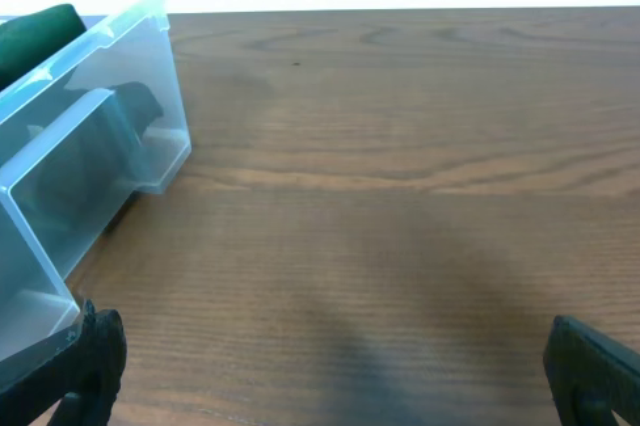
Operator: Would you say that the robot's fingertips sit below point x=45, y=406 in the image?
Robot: no
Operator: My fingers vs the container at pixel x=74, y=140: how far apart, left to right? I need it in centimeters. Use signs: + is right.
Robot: -15.4
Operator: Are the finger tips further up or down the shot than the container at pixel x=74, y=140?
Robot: down
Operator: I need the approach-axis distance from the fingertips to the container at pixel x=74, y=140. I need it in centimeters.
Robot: 16.6
